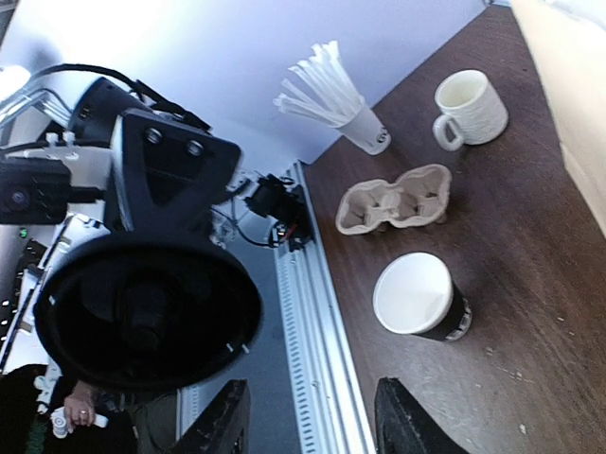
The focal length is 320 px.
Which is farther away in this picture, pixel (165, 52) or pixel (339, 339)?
Pixel (165, 52)
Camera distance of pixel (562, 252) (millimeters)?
295 millimeters
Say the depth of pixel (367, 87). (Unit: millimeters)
783 millimeters
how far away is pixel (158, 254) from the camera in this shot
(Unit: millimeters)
92 millimeters
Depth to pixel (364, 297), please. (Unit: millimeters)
495 millimeters
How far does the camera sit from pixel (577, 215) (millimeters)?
297 millimeters
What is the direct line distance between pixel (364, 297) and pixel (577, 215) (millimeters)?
336 millimeters
